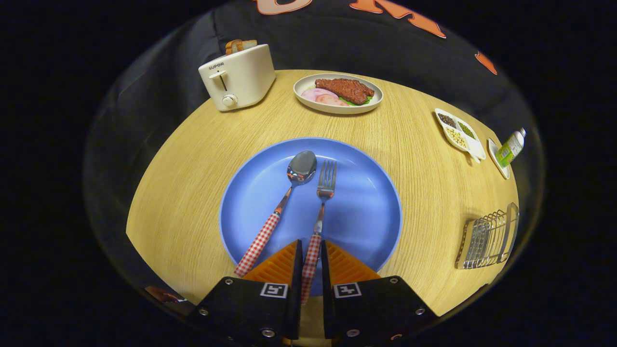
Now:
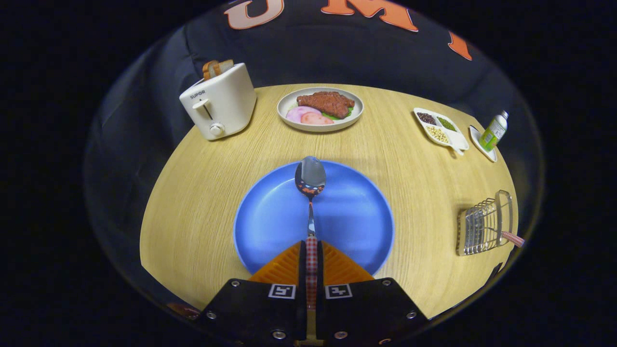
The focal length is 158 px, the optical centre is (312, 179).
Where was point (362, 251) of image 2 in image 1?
[357, 245]
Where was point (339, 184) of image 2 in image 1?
[345, 167]
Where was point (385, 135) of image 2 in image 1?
[402, 128]
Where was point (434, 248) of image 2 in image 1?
[435, 256]
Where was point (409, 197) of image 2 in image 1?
[419, 195]
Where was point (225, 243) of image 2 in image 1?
[210, 215]
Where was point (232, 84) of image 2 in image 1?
[252, 60]
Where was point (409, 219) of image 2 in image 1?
[415, 218]
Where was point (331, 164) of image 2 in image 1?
[341, 145]
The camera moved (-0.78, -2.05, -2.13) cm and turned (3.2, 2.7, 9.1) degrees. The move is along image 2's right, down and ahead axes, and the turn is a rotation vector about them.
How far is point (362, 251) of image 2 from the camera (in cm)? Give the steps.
Match in image 1: (357, 245)
Lens distortion: too large to triangulate
Depth ≈ 17.2 cm
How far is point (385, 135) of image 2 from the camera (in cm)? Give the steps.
Match in image 1: (402, 128)
Lens distortion: too large to triangulate
Depth ≈ 29.2 cm
